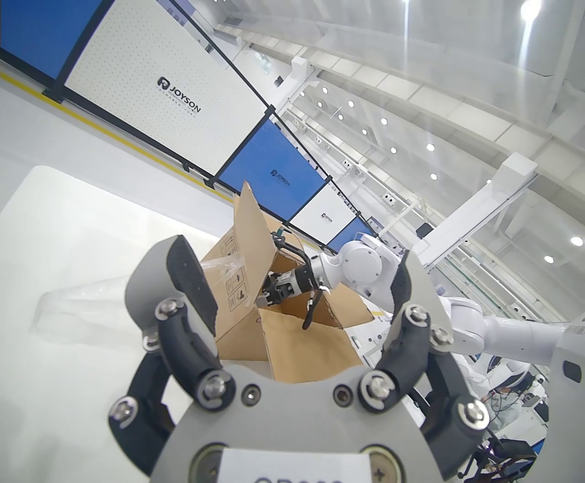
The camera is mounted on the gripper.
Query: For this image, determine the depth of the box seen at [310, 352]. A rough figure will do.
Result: 38 centimeters
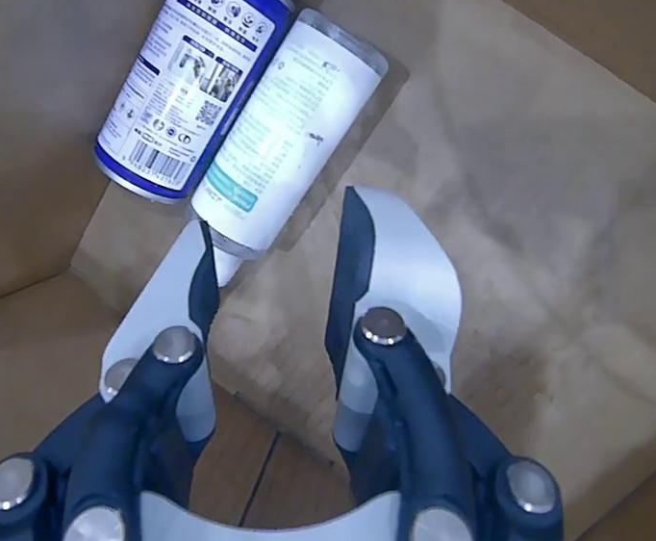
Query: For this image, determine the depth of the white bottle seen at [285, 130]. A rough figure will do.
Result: 18 centimeters
